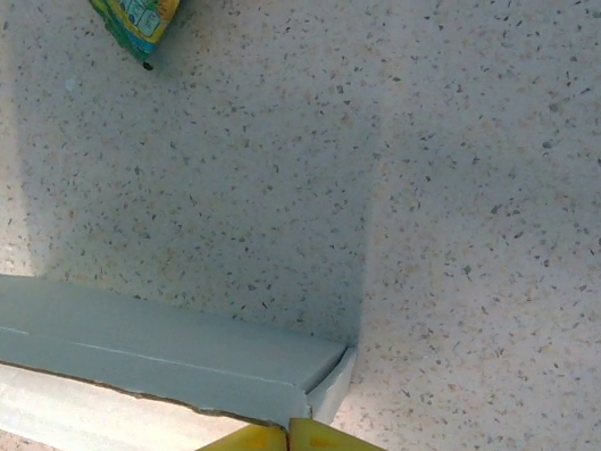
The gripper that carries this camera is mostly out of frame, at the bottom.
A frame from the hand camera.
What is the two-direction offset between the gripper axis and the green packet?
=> Left 8 cm and up 9 cm
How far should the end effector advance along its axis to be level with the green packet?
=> 19 cm
